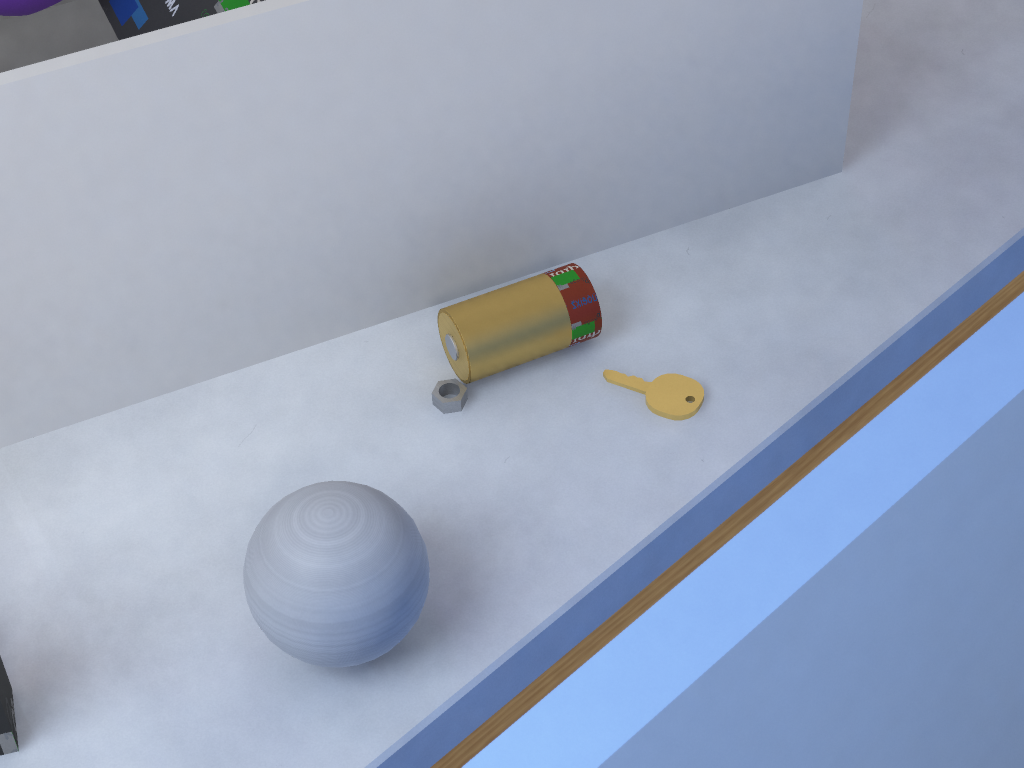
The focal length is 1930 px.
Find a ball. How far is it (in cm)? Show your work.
Pixel: (336, 574)
Edge pixels: (243, 574), (429, 574)
Size in the image = 429 - 243 = 186 px
True size ≈ 6.5 cm
Distance from the camera = focal length × true size / size in the image = 1930 × 6.5 / 186 = 67.4 cm
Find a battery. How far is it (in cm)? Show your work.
Pixel: (519, 322)
Edge pixels: (444, 349), (596, 296)
Size in the image = √((596 - 444)² + (349 - 296)²) = 161 px
True size ≈ 6.7 cm
Distance from the camera = focal length × true size / size in the image = 1930 × 6.7 / 161 = 80.3 cm
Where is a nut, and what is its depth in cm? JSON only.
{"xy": [447, 390], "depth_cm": 80.0}
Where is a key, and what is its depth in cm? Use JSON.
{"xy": [664, 393], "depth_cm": 79.5}
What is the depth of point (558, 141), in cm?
80.8
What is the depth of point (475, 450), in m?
0.780
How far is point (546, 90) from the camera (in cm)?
78.6
